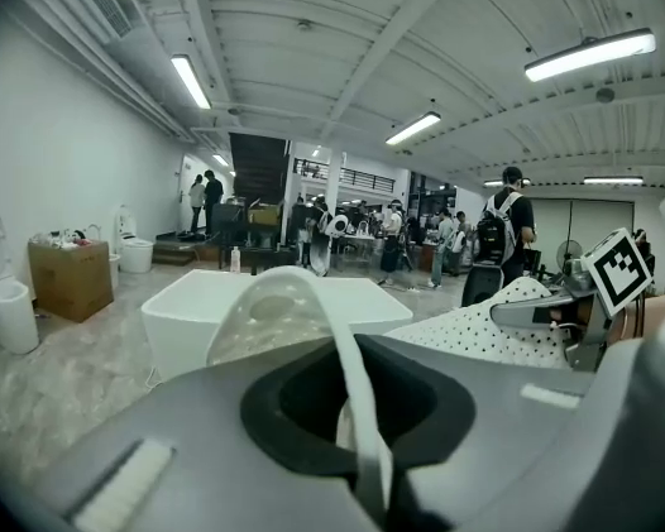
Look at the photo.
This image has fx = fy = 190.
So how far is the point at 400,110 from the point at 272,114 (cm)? 234.6 cm
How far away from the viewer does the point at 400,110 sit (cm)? 230.9 cm
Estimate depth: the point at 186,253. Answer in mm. 3339 mm
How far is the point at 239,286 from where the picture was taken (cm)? 137.1 cm
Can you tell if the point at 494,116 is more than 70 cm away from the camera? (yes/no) yes
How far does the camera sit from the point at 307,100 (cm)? 239.5 cm
